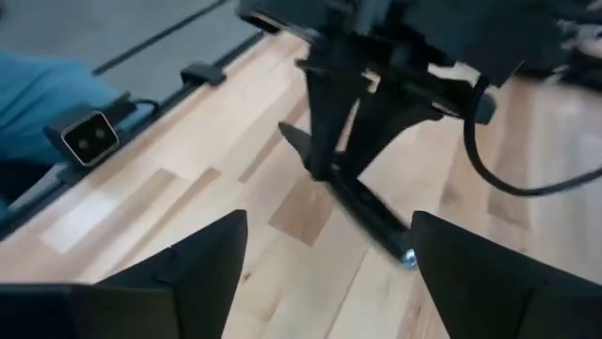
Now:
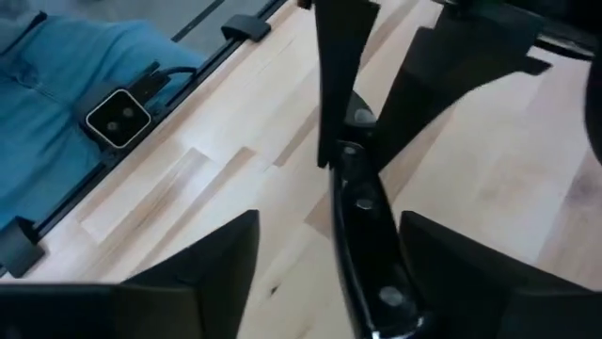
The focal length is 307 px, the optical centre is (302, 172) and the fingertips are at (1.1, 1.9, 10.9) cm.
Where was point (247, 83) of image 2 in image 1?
[209, 117]
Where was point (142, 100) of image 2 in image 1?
[113, 123]
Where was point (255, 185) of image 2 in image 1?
[222, 197]
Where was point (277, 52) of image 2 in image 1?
[234, 95]
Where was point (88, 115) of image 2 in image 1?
[65, 132]
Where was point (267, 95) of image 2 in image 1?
[228, 128]
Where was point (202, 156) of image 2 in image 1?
[171, 175]
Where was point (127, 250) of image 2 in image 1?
[92, 260]
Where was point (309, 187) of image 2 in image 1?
[269, 198]
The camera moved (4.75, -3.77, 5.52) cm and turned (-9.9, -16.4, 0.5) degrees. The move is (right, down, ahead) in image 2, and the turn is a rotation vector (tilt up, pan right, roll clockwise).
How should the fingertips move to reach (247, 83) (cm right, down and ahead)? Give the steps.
In image 1: (209, 117)
Lens distortion: small
Without the rotation = (209, 117) rotated by (9.9, 16.4, -0.5) degrees = (297, 64)
Disparity in x = 297 - 247 = 50 px
Pixels from centre = 297 - 302 = -5 px
Depth = (focal length * move right - pixels from centre * move ahead) / disparity = (307 * 4.75 - (-5) * 5.52) / 50 = (1458.25 - (-27.6)) / 50 = 1485.85 / 50 = 29.7 cm
Right of the camera = (x - centre x) * depth / focal length = (247 - 302) * 29.7 / 307 = -5.3 cm
Down from the camera = (y - centre y) * depth / focal length = (83 - 172) * 29.7 / 307 = -8.6 cm
Offset = (right, down, depth) - fingertips = (-5.3, -8.6, 29.7) - (1.1, 1.9, 10.9) = (-6.4, -10.5, 18.8) cm
Between the fingers? no
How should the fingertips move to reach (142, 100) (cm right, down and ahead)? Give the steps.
In image 1: (113, 123)
Lens distortion: small
Without the rotation = (113, 123) rotated by (9.9, 16.4, -0.5) degrees = (213, 77)
Disparity in x = 213 - 142 = 71 px
Pixels from centre = 213 - 302 = -89 px
Depth = (focal length * move right - pixels from centre * move ahead) / disparity = (307 * 4.75 - (-89) * 5.52) / 71 = (1458.25 - (-491.28)) / 71 = 1949.53 / 71 = 27.5 cm
Right of the camera: about -14.5 cm
Down from the camera: about -6.5 cm
Offset = (right, down, depth) - fingertips = (-14.5, -6.5, 27.5) - (1.1, 1.9, 10.9) = (-15.6, -8.4, 16.6) cm
Between the fingers? no
